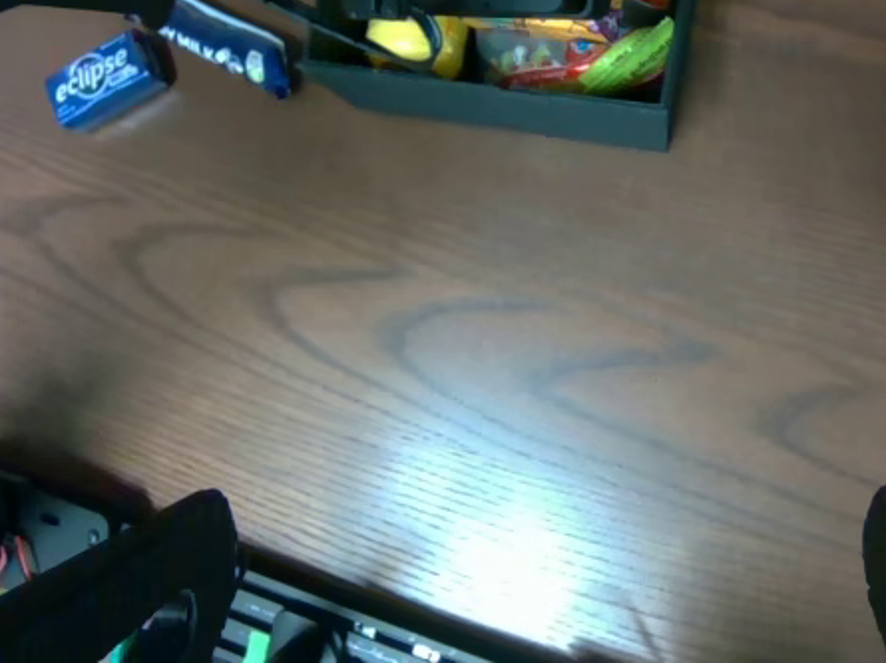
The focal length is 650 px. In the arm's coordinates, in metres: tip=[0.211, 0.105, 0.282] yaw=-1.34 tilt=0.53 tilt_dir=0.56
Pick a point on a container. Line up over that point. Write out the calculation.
Container: pixel (504, 100)
Going straight down, the gripper lands at: (632, 394)
Offset right in the picture ≈ -0.064 m
Offset up in the picture ≈ 0.158 m
Picture right, in the arm's axes = (cos(yaw), sin(yaw)) = (cos(-1.34), sin(-1.34)) = (0.229, -0.973)
Picture up, in the arm's axes = (-sin(yaw), cos(yaw)) = (0.973, 0.229)
Move = offset right × picture right + offset up × picture up = -0.064 × (0.229, -0.973) + 0.158 × (0.973, 0.229) = (0.139, 0.098) m
Goal = tip + move = (0.211, 0.105) + (0.139, 0.098) = (0.350, 0.203) m
Distance to move = √(0.139² + 0.098²) = 0.170 m
Lined up already (within 0.02 m)? 0.170 ≥ 0.02, so no
